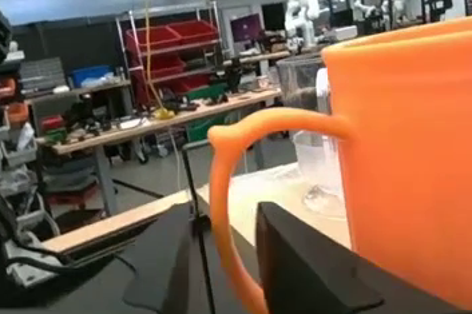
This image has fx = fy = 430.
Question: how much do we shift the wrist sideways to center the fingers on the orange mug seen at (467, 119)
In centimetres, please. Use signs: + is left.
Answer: -4.3

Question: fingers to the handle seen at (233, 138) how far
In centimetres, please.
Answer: 2.0

